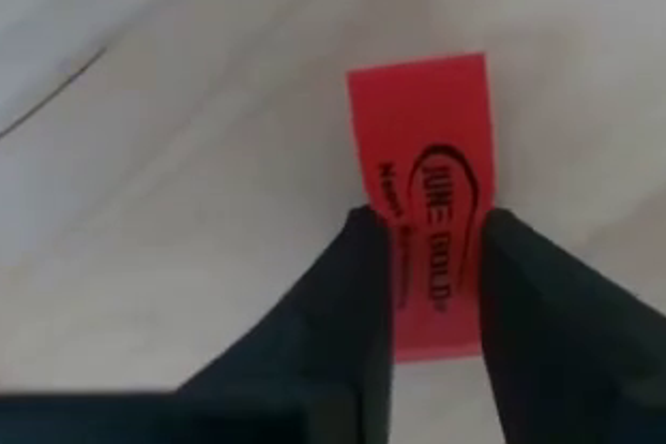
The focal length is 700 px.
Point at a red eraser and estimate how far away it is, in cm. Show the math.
Location: (422, 187)
Edges: (377, 215), (494, 202)
Apparent size = sqrt((494 - 377)**2 + (215 - 202)**2) = 118 px
True size ~ 1.7 cm
Depth = focal length * true size / apparent size = 700 * 1.7 / 118 = 10.1 cm
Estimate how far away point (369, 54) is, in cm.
9.5
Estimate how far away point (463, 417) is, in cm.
11.0
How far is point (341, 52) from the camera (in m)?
0.10
